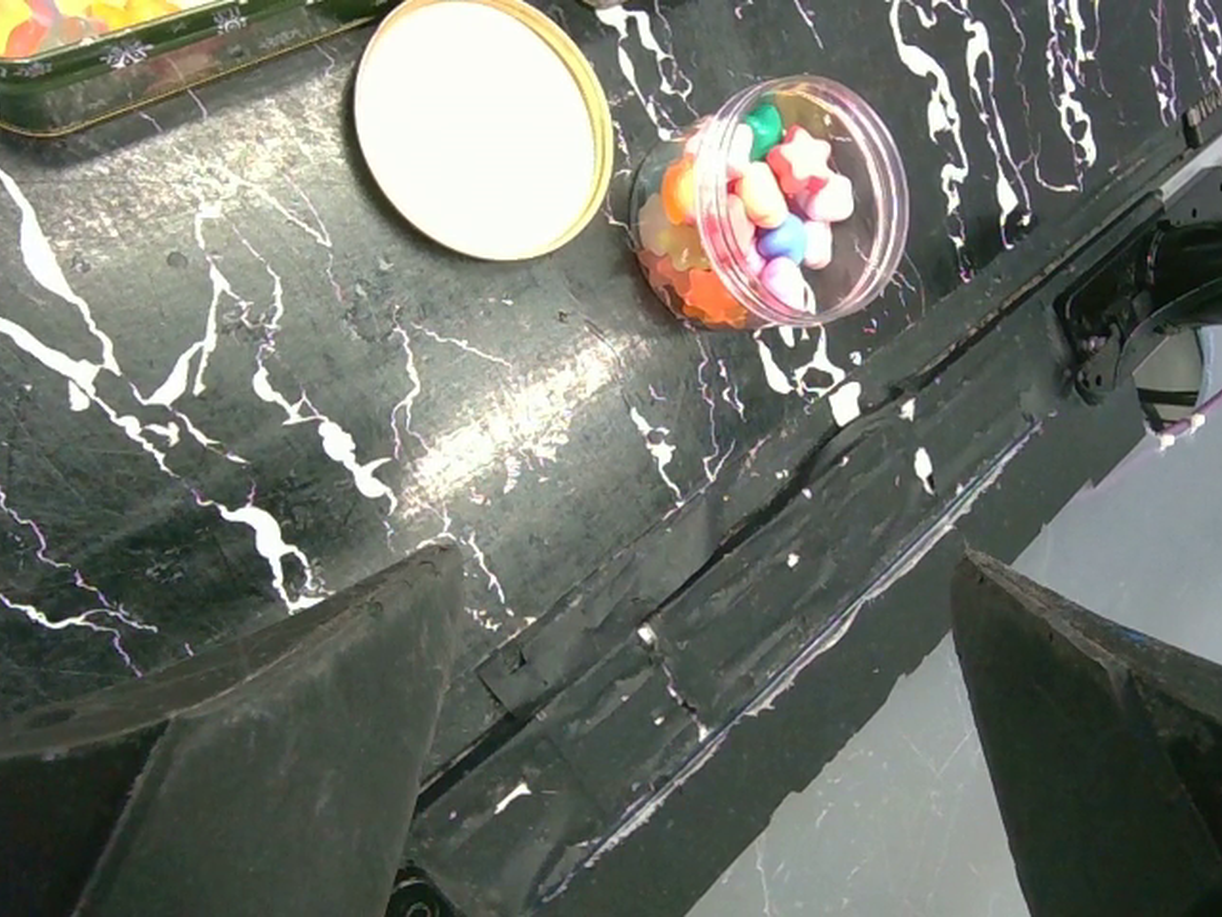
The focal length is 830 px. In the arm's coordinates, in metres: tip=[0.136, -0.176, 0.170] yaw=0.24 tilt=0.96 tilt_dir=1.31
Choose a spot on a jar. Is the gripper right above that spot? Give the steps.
Jar: pixel (768, 195)
Where the gripper would land: (440, 489)
Offset right in the image: about 0.102 m
Offset up in the image: about 0.103 m
Image right, in the arm's axes = (cos(yaw), sin(yaw)) = (cos(0.24), sin(0.24)) = (0.971, 0.238)
Image up, in the arm's axes = (-sin(yaw), cos(yaw)) = (-0.238, 0.971)
Move = offset right * image right + offset up * image up = 0.102 * (0.971, 0.238) + 0.103 * (-0.238, 0.971) = (0.075, 0.124) m
New position = tip + move = (0.136, -0.176) + (0.075, 0.124) = (0.211, -0.052) m
Distance to move = sqrt(0.075^2 + 0.124^2) = 0.145 m
Lined up (within 0.02 m)? 0.145 >= 0.02, so no
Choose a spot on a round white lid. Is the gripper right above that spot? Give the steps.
Round white lid: pixel (480, 113)
Where the gripper would land: (440, 489)
Offset right in the image: about 0.014 m
Offset up in the image: about 0.125 m
Image right, in the arm's axes = (cos(yaw), sin(yaw)) = (cos(0.24), sin(0.24)) = (0.971, 0.238)
Image up, in the arm's axes = (-sin(yaw), cos(yaw)) = (-0.238, 0.971)
Move = offset right * image right + offset up * image up = 0.014 * (0.971, 0.238) + 0.125 * (-0.238, 0.971) = (-0.016, 0.125) m
New position = tip + move = (0.136, -0.176) + (-0.016, 0.125) = (0.120, -0.051) m
Distance to move = sqrt((-0.016)^2 + 0.125^2) = 0.126 m
Lined up (within 0.02 m)? 0.126 >= 0.02, so no
